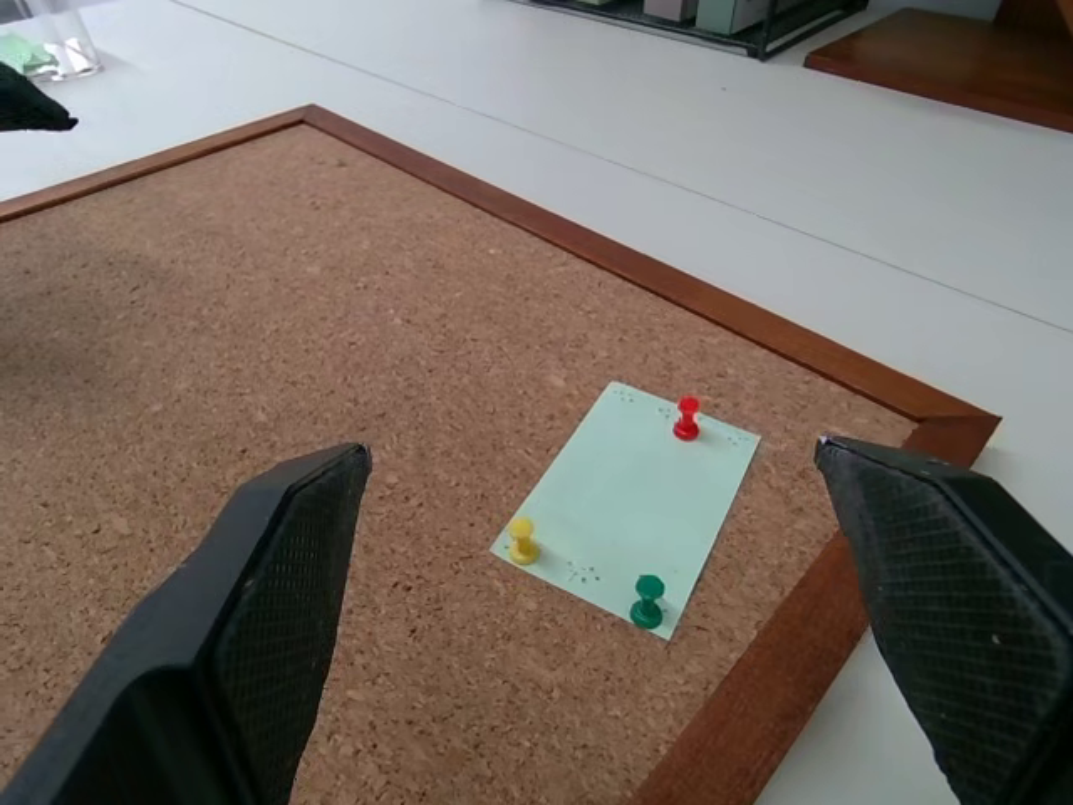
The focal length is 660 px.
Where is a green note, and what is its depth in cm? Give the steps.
Position in the image: (636, 505)
Edges: (554, 460), (715, 539)
Span in the image = sqrt((715 - 554)**2 + (539 - 460)**2) = 179 px
Real span ~ 5.0 cm
Depth = focal length * real span / span in the image = 660 * 5.0 / 179 = 18.4 cm
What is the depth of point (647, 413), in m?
0.21
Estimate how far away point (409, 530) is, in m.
0.18
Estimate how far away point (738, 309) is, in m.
0.24
